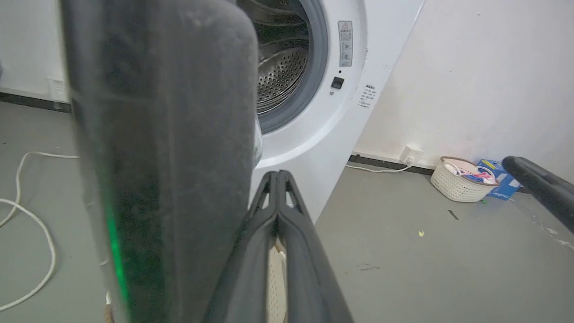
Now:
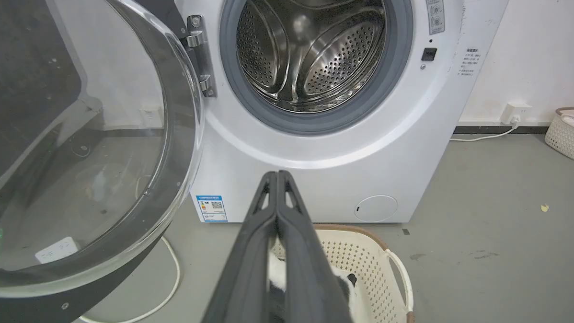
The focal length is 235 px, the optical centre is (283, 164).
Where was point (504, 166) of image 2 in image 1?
[396, 196]
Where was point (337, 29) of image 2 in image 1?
[275, 47]
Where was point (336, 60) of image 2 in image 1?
[271, 75]
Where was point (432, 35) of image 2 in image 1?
[341, 67]
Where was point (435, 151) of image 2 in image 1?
[336, 168]
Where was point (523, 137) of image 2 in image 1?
[415, 176]
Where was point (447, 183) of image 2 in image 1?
[349, 204]
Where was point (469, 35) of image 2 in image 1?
[369, 74]
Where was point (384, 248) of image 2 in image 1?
[279, 251]
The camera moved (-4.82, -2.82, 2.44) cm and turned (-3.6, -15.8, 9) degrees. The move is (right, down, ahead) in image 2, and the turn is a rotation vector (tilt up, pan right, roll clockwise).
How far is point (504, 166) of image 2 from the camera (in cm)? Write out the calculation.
Match in image 1: (396, 196)
Lens distortion: too large to triangulate
Depth ≈ 89.2 cm
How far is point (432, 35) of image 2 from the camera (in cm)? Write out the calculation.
Match in image 1: (341, 67)
Lens distortion: too large to triangulate
Depth ≈ 38.7 cm
